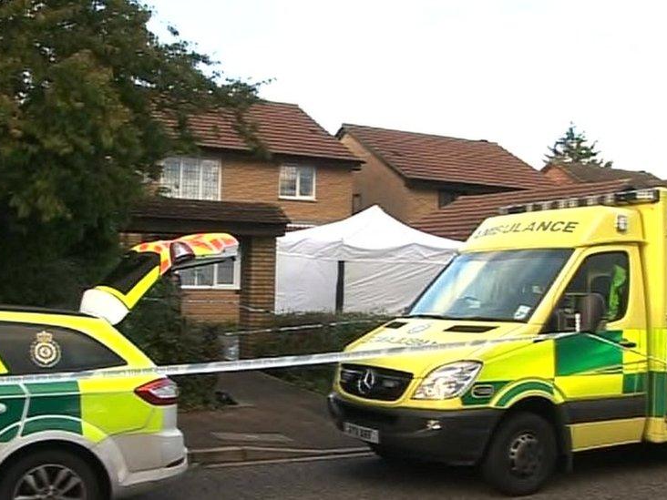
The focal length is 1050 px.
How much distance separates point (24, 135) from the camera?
28.4 ft

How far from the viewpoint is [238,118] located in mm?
12244

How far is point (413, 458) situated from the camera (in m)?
8.49

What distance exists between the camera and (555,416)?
8528mm

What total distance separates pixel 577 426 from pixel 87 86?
16.2ft

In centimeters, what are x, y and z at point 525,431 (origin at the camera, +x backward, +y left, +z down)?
(-836, -153, 145)

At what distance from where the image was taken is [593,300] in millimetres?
8567

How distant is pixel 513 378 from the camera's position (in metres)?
8.24

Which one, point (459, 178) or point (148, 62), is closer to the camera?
point (148, 62)

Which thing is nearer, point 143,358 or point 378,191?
point 143,358

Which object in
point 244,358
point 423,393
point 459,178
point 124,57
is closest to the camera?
point 423,393

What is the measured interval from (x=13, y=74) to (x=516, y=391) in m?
4.89

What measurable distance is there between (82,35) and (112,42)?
399 mm

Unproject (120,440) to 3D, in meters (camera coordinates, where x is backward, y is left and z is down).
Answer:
(-6.76, 1.37, 1.23)

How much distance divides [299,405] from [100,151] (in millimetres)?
5063

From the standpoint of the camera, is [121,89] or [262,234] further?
[262,234]

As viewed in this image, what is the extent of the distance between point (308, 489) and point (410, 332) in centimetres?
156

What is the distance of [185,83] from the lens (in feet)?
36.8

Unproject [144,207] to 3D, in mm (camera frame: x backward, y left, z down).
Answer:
(-14614, 2637, -597)

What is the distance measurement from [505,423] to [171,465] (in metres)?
2.77

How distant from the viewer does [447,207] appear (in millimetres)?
28791

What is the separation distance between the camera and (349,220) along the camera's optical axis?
21.3 meters

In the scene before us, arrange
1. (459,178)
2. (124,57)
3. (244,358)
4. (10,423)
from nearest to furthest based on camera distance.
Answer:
(10,423) → (124,57) → (244,358) → (459,178)
